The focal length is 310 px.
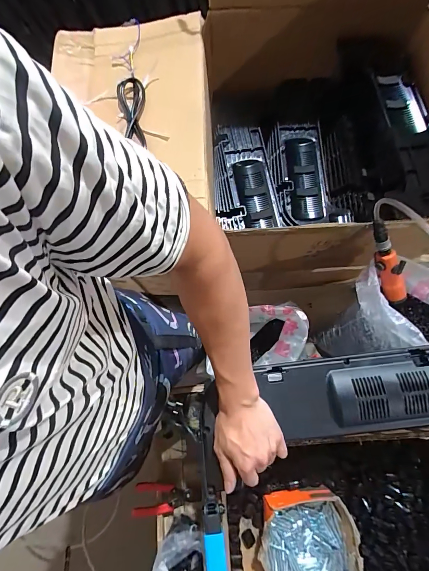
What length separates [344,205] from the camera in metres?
0.824

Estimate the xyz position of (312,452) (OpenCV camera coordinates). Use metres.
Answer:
(0.198, 0.338, 0.620)

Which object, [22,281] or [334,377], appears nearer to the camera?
[22,281]

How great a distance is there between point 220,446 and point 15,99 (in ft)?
1.462

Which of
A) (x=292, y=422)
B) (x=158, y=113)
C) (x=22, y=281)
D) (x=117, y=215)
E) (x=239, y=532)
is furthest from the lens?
(x=158, y=113)

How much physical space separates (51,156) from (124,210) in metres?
0.056

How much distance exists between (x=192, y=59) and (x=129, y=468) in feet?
2.717

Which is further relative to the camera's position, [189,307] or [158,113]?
[158,113]

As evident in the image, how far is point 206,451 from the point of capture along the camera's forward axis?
465 millimetres

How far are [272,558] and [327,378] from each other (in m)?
0.367

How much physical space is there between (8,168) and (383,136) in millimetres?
892

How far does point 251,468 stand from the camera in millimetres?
412

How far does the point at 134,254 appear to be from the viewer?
241 mm

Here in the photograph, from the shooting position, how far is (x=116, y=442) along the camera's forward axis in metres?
0.349

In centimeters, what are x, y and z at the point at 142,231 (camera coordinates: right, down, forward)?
(-5.4, -4.1, 23.0)

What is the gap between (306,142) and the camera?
89.1 centimetres

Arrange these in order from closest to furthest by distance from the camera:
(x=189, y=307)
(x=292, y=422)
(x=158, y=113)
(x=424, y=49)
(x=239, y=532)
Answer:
(x=189, y=307)
(x=292, y=422)
(x=239, y=532)
(x=158, y=113)
(x=424, y=49)

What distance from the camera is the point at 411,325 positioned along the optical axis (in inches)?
22.64

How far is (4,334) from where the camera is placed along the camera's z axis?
0.169m

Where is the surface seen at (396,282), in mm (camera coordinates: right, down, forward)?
(377, -6, 632)

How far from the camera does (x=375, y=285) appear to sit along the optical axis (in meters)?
0.601

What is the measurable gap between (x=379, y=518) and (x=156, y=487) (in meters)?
0.493

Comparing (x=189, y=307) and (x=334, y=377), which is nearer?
(x=189, y=307)
